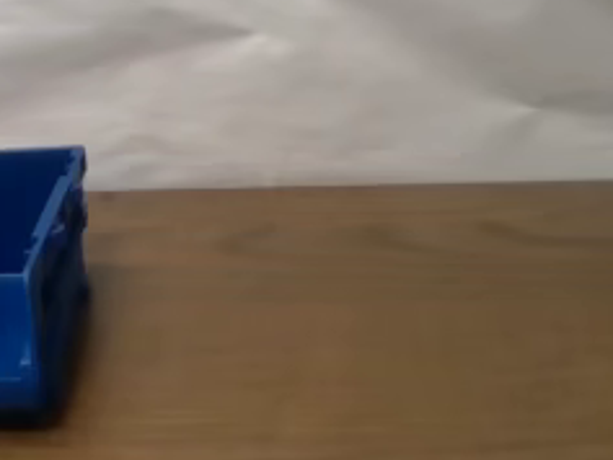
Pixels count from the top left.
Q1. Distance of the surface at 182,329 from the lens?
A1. 45.2cm

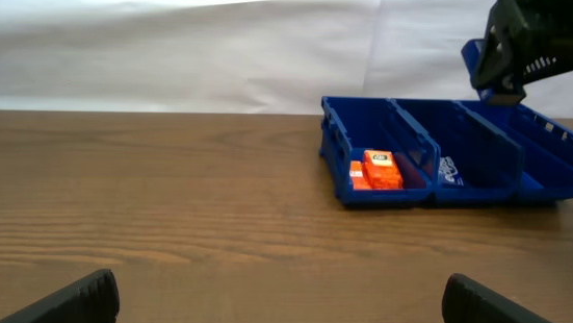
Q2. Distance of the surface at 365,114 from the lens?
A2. 49.8cm

